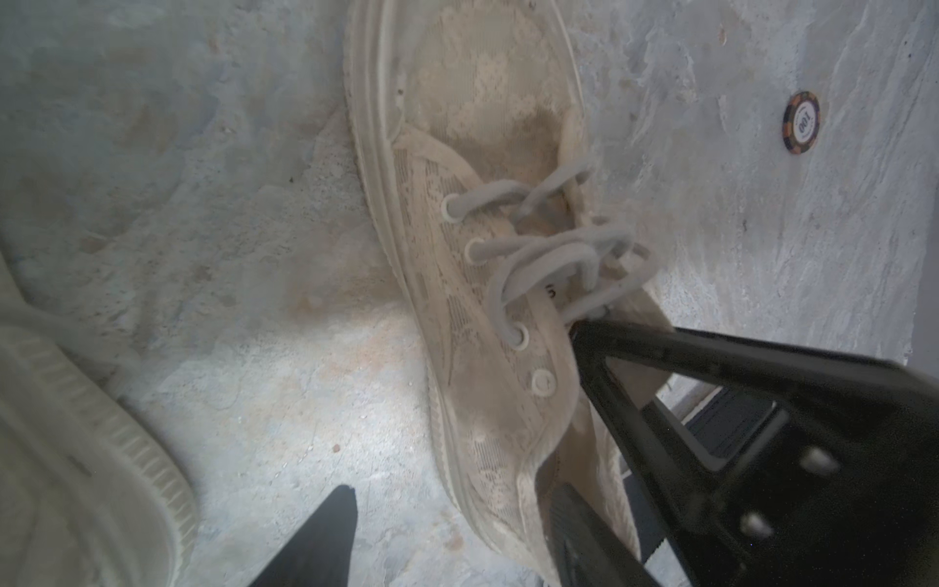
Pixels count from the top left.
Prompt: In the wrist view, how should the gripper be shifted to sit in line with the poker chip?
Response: Right by 25.5 centimeters, then up by 9.8 centimeters

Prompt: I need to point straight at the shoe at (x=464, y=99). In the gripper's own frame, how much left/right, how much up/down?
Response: Right by 0.4 centimeters, then up by 9.9 centimeters

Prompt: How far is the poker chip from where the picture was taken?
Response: 24.0 centimeters

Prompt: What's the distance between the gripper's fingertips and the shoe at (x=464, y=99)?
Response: 14.3 centimeters

